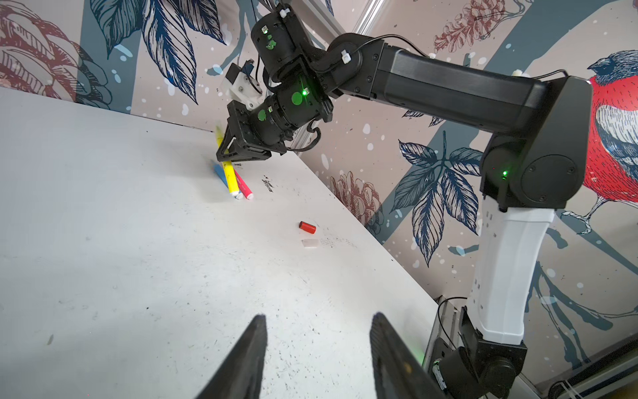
Say whether the red cap at (304, 226) is less than 20 centimeters from the pincer tips.
No.

How far is the yellow marker at (233, 189) from my fingertips, in centimeters?
40.2

